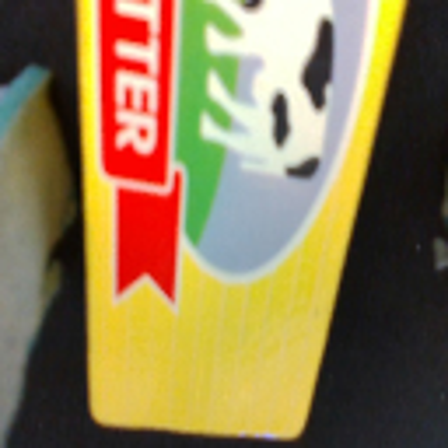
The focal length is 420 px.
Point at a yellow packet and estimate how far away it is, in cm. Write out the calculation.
Location: (229, 145)
Endpoints: (85, 218), (351, 218)
Apparent size = 351 - 85 = 266 px
True size ≈ 3.4 cm
Depth = focal length × true size / apparent size = 420 × 3.4 / 266 = 5.4 cm
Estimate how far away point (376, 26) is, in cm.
4.5
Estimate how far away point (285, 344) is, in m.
0.061
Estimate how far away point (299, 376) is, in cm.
6.3
